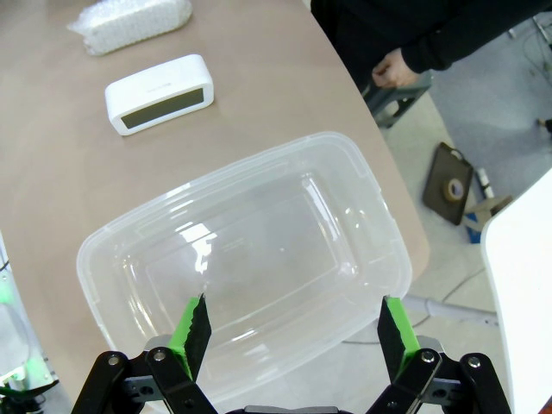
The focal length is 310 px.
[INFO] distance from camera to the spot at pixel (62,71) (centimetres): 38
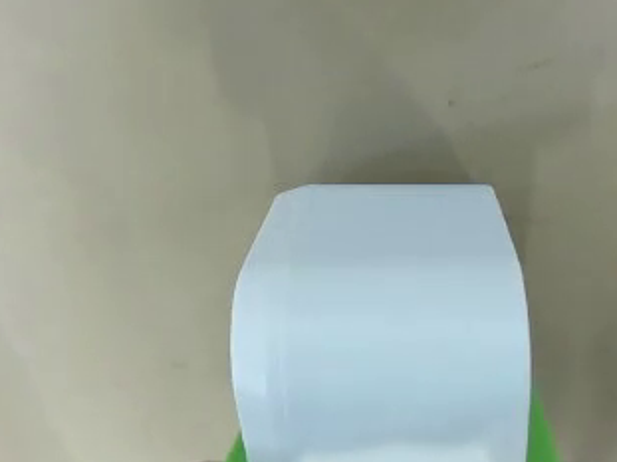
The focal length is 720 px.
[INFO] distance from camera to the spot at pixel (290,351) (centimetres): 10
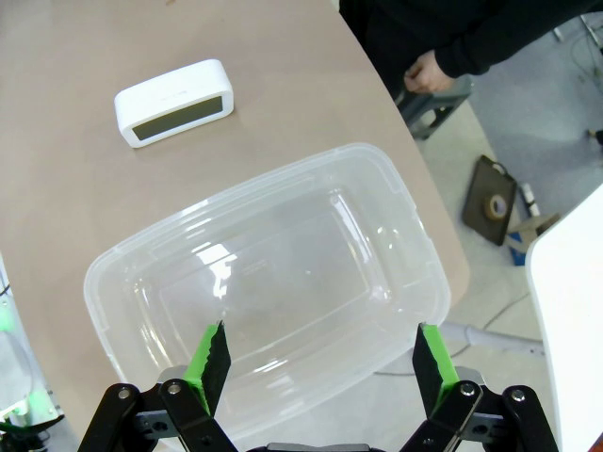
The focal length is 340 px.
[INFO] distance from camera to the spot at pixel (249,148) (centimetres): 41
